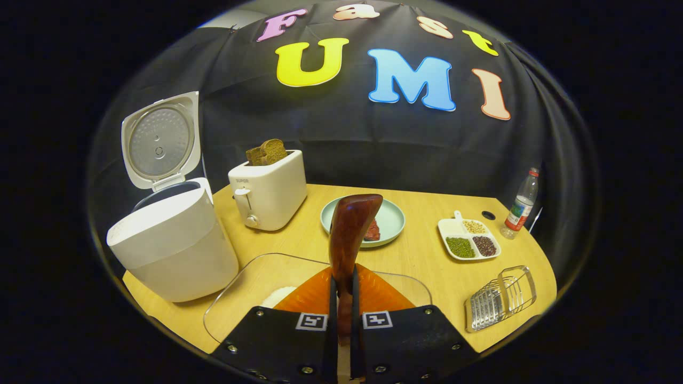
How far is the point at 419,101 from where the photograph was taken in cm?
52.5

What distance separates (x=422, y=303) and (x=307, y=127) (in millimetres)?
735

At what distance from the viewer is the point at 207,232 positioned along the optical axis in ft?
0.57

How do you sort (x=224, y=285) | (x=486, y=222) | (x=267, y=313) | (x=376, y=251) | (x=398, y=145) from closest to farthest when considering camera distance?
(x=267, y=313)
(x=224, y=285)
(x=376, y=251)
(x=486, y=222)
(x=398, y=145)

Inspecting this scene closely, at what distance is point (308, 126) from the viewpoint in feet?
2.12

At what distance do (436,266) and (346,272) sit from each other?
270mm

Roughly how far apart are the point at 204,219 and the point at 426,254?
40.0 centimetres

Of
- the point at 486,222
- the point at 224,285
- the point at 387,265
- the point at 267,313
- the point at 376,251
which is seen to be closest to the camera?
the point at 267,313

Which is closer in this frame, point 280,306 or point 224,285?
point 280,306

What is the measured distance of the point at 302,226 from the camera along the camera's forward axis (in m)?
0.42

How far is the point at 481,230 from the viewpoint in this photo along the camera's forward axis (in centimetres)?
33.7

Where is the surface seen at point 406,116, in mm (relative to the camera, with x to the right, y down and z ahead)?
(243, -338, 565)

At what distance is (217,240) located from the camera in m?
0.20

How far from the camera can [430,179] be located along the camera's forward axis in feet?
2.14

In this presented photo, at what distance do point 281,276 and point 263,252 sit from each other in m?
0.09

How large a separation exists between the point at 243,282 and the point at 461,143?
84.8 centimetres

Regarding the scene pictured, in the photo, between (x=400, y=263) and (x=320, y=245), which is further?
(x=320, y=245)

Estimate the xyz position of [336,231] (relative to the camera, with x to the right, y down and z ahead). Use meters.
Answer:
(-0.003, 0.024, 0.096)

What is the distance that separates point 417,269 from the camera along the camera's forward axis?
0.914 feet

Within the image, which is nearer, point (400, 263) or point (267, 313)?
point (267, 313)

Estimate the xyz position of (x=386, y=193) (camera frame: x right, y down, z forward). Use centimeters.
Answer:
(15.3, -0.4, 59.1)

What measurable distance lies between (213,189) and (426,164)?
3.809 ft

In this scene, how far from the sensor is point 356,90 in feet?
1.81
